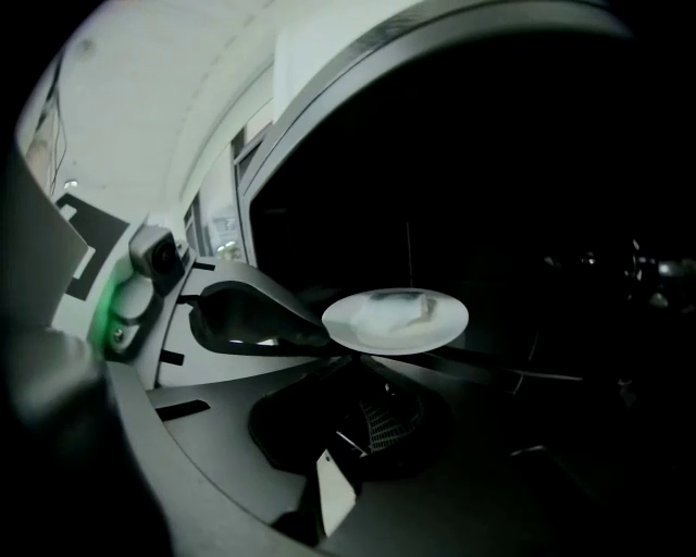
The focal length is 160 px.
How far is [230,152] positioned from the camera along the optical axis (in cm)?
106.3

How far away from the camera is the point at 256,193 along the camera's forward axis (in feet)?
0.368

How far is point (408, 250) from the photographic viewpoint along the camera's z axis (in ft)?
1.140

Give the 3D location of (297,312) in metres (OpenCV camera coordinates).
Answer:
(-0.042, 0.024, 0.112)

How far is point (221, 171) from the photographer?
48.27 inches

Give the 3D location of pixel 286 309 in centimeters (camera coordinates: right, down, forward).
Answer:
(-4.9, 2.1, 11.0)

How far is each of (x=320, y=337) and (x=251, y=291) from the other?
0.060 meters

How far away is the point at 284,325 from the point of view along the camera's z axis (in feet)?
0.380

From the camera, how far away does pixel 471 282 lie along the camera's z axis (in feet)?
0.938

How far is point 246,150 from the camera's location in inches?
38.47

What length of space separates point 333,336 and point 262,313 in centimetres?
5.9

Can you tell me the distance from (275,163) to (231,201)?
1.835 meters

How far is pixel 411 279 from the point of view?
0.363 meters

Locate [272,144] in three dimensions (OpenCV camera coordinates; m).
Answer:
(-0.053, -0.086, 0.079)

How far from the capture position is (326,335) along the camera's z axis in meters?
0.118
